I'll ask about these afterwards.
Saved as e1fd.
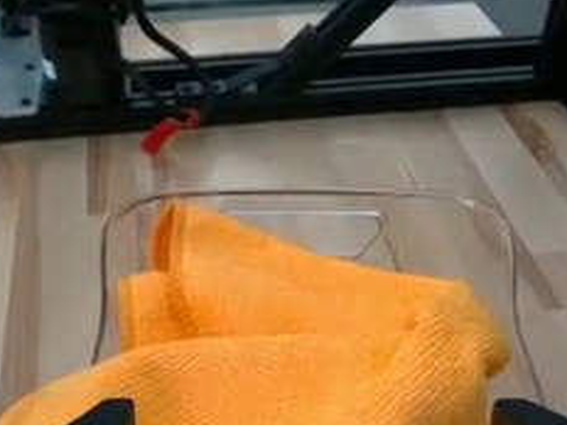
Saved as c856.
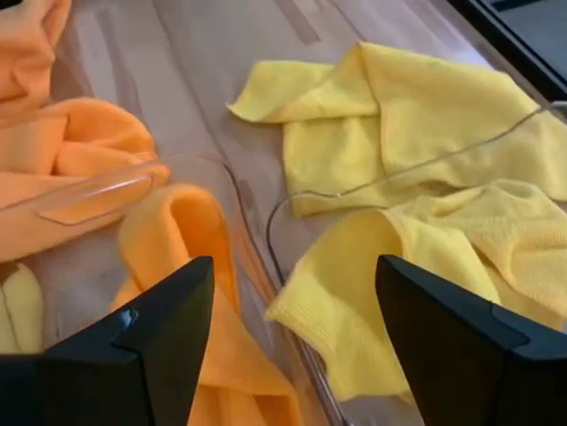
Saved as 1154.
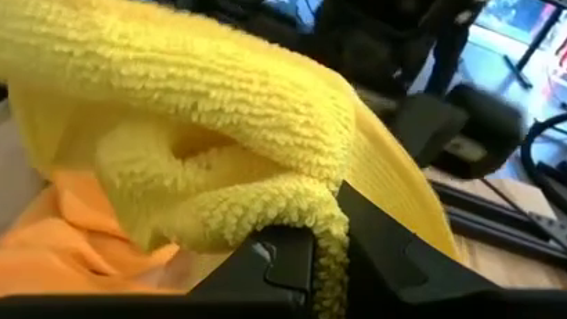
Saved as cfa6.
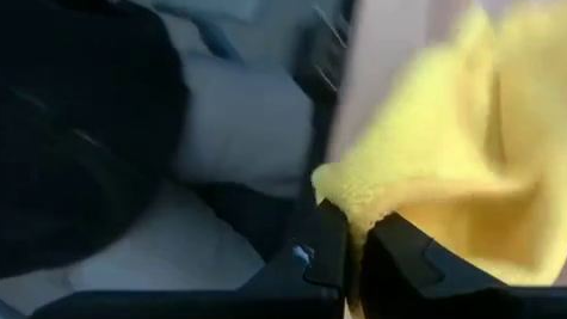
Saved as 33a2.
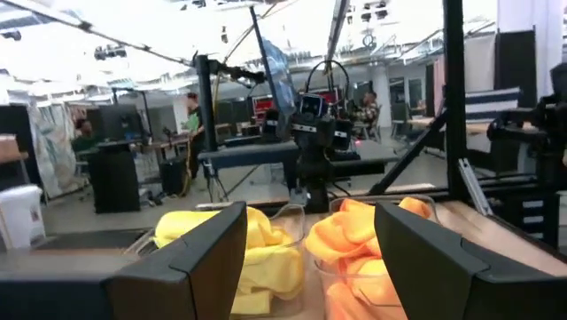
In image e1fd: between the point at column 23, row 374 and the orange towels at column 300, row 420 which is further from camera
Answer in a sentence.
Of the pair the point at column 23, row 374 and the orange towels at column 300, row 420, the one farther out is the point at column 23, row 374.
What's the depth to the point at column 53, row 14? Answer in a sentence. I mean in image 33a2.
The scene depth at the point at column 53, row 14 is 349.8 centimetres.
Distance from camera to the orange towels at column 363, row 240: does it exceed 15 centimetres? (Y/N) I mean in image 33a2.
Y
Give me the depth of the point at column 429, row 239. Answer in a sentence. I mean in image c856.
The point at column 429, row 239 is at a depth of 20.8 centimetres.
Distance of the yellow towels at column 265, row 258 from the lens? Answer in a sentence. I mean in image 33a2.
The distance from the camera to the yellow towels at column 265, row 258 is 35.9 centimetres.
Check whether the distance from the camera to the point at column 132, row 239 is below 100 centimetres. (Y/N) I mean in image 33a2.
N
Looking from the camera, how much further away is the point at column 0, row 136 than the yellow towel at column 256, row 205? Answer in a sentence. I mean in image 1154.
From the camera, the point at column 0, row 136 is more distant than the yellow towel at column 256, row 205 by 36.1 centimetres.
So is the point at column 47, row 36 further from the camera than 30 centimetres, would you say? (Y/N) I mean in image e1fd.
Y
